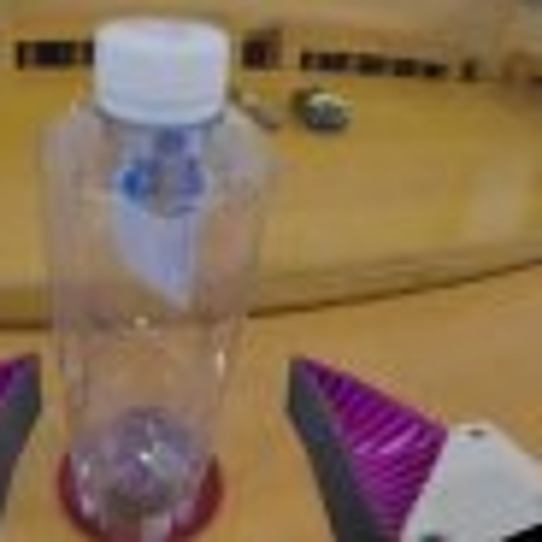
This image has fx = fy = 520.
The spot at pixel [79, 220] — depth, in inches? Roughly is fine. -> 4 in, roughly.
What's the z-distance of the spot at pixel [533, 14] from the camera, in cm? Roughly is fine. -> 88 cm or so.
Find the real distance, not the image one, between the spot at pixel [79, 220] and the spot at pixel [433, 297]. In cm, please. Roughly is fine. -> I get 38 cm.
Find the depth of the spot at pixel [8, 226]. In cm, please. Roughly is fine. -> Somewhere near 34 cm.
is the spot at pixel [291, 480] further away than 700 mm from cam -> no
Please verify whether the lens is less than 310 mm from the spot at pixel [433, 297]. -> no
